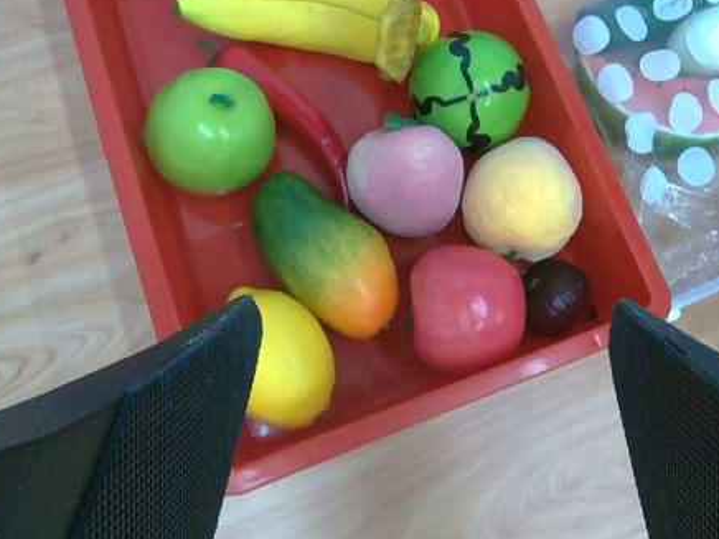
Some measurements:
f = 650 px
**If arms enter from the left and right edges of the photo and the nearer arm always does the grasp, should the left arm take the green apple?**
Yes.

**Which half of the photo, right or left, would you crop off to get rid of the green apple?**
Left.

